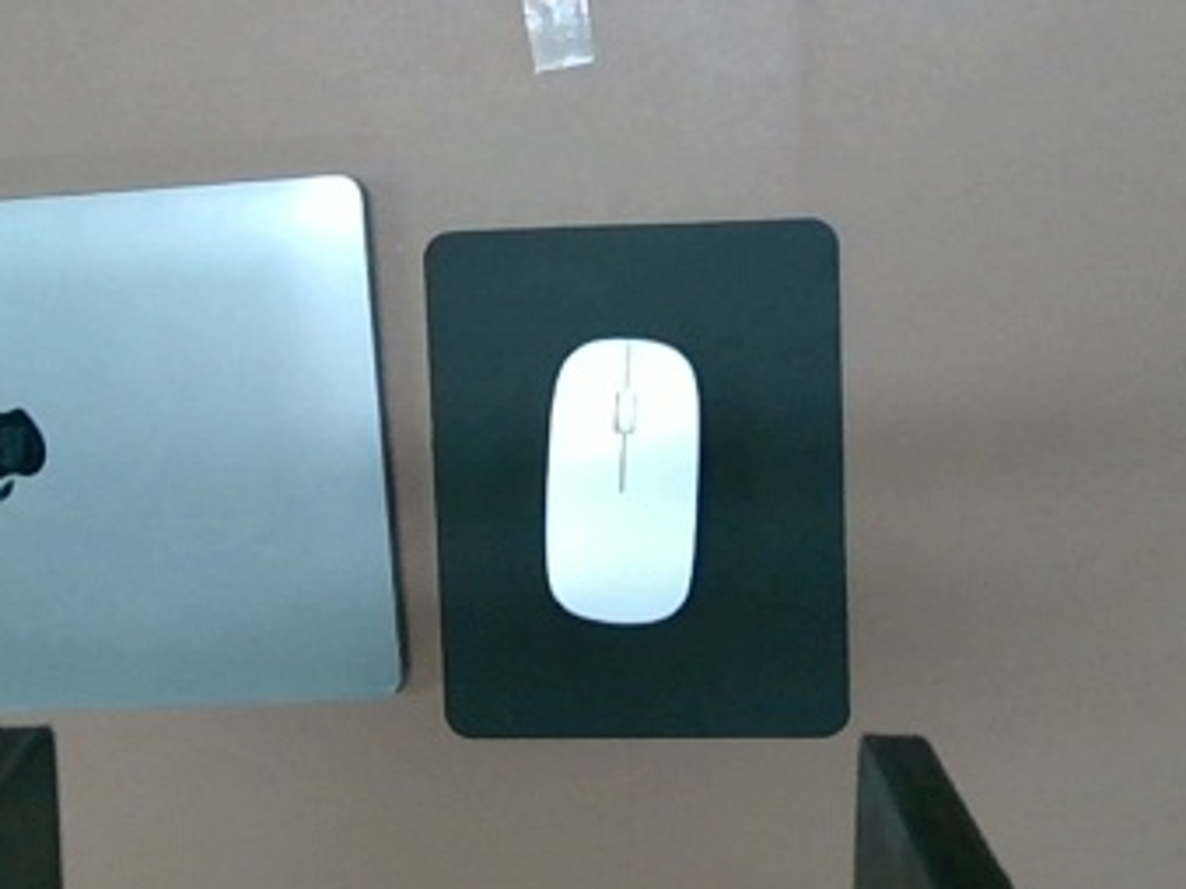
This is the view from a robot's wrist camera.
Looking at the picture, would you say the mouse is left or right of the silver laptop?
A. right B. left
A
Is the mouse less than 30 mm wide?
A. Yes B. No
B
